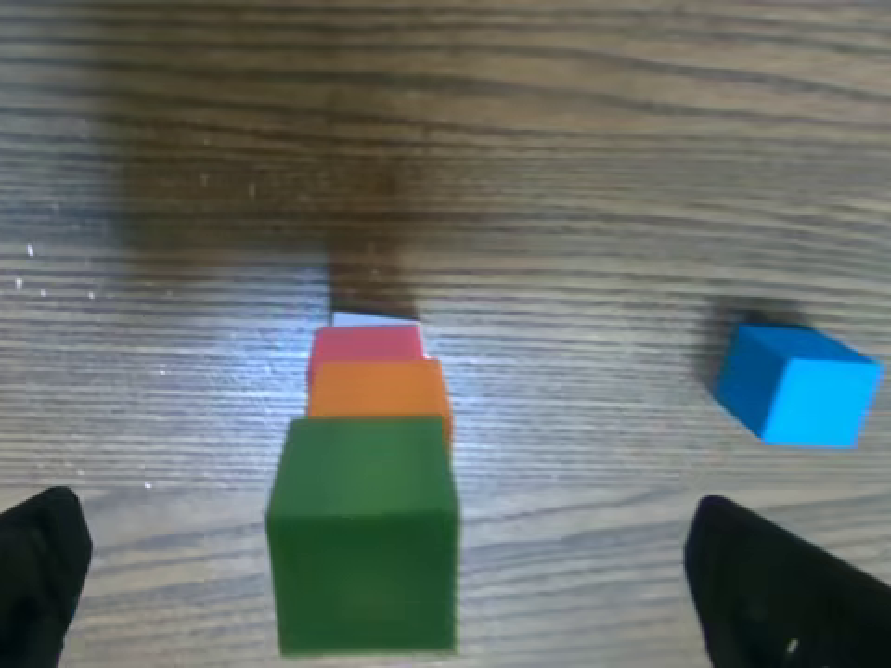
How far is the blue cube at (x=793, y=386) from the end effector fingertips in cm? Spell it out.
=> Thirteen centimetres
